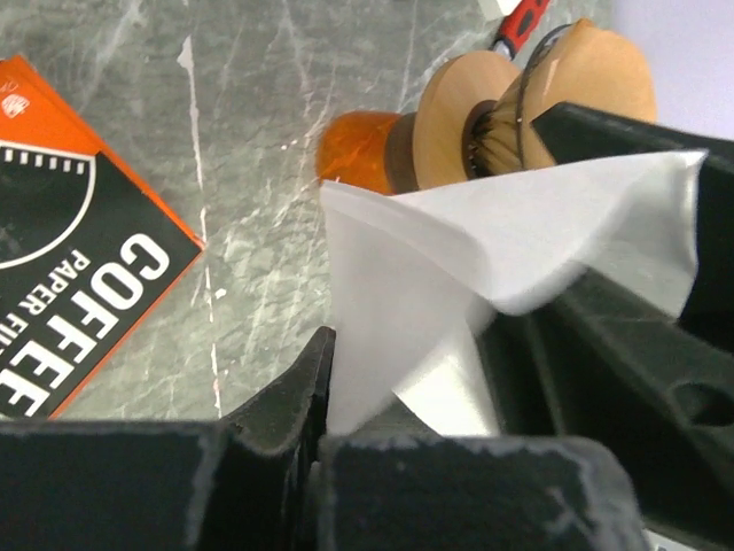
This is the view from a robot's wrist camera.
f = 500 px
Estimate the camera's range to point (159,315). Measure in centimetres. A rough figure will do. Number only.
34
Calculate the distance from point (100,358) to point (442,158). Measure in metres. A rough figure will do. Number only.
0.23
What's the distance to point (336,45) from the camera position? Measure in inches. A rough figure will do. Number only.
16
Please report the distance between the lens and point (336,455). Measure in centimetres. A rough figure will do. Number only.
3
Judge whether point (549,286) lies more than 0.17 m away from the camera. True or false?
False
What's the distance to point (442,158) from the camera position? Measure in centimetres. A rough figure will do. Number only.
30
